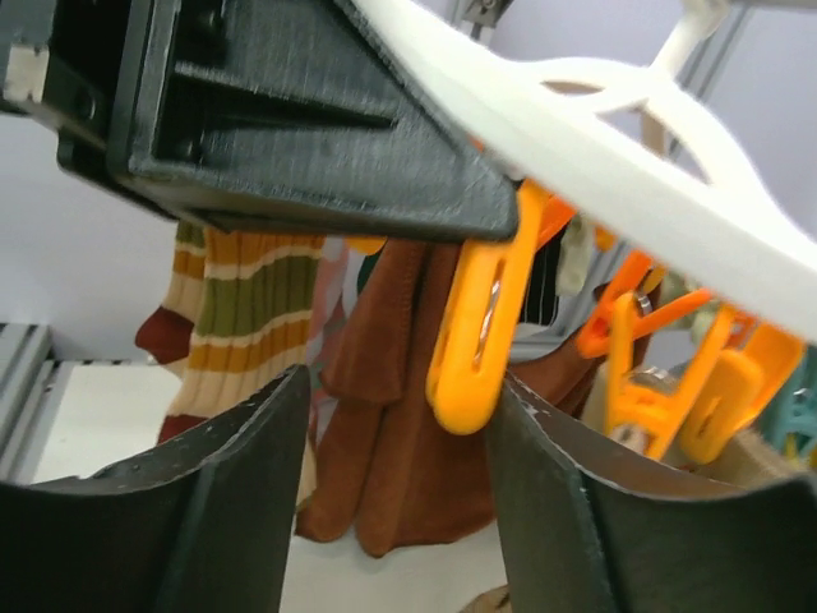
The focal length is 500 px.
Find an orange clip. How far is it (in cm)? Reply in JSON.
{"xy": [469, 360], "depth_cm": 11.5}
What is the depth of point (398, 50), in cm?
11.7
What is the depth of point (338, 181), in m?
0.115
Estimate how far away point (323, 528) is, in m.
0.405
